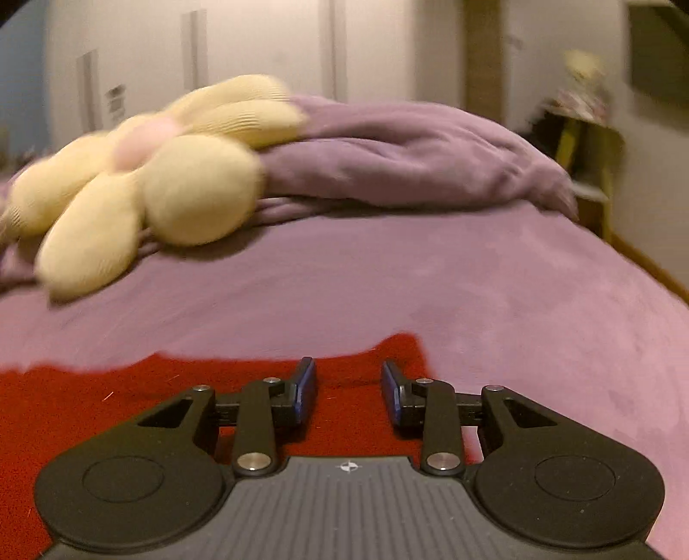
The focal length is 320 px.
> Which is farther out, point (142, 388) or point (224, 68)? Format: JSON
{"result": "point (224, 68)"}
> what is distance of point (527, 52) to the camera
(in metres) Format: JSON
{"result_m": 1.72}
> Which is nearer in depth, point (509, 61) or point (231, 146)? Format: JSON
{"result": "point (231, 146)"}
